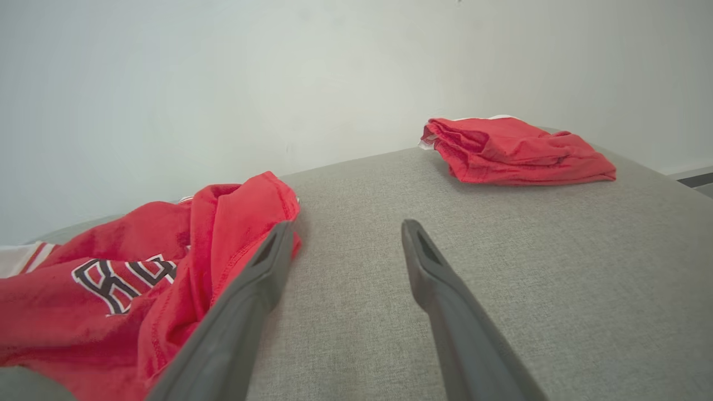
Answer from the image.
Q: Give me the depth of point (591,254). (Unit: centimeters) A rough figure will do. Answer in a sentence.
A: Point (591,254) appears at a camera distance of 21 centimeters.
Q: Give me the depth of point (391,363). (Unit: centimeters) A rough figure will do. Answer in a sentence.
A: Point (391,363) appears at a camera distance of 17 centimeters.
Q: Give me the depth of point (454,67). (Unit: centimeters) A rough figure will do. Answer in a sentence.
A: Point (454,67) appears at a camera distance of 54 centimeters.
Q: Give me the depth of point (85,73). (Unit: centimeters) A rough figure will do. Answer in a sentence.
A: Point (85,73) appears at a camera distance of 51 centimeters.
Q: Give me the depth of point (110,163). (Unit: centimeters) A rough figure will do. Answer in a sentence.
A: Point (110,163) appears at a camera distance of 60 centimeters.
